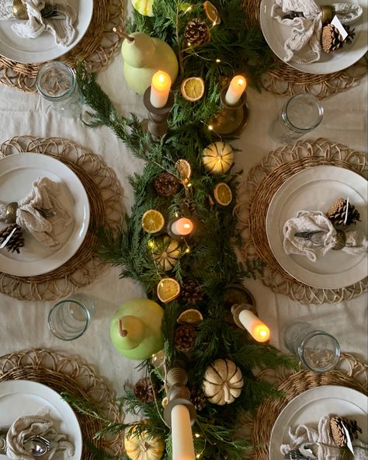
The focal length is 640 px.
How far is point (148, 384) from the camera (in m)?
1.290
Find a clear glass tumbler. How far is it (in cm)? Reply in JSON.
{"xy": [312, 346], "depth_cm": 133.1}
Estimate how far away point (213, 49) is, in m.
1.338
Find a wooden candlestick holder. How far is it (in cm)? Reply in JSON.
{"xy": [157, 115], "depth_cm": 120.0}
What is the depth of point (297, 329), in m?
1.368
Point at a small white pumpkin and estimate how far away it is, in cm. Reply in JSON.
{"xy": [222, 381], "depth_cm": 122.7}
